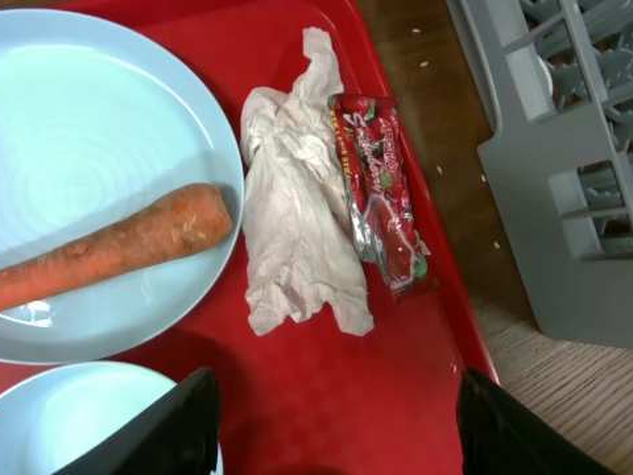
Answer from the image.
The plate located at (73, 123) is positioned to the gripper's left.
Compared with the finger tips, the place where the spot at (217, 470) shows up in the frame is lower.
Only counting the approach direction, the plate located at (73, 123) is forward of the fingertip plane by 17.0 centimetres.
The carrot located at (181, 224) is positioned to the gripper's left.
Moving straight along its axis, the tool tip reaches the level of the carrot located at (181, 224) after 12.9 centimetres.
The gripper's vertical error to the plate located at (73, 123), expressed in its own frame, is 2.6 centimetres up.
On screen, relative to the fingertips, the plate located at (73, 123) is higher.
